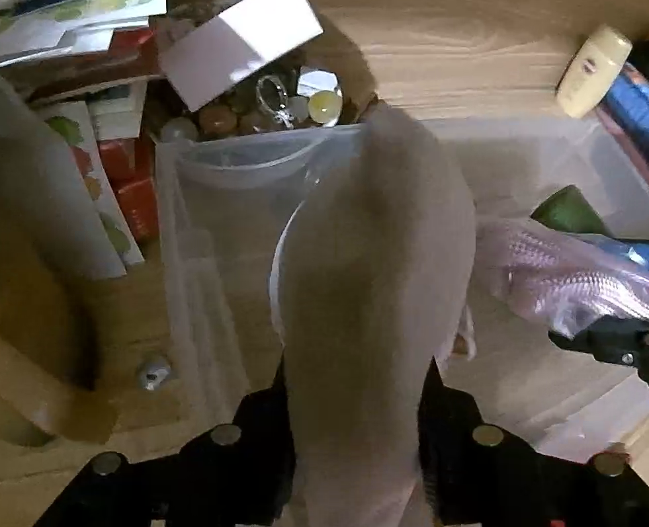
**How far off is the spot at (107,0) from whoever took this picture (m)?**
Around 0.098 meters

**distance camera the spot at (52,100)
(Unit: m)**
Around 0.107 meters

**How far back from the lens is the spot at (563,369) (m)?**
Around 0.199 meters

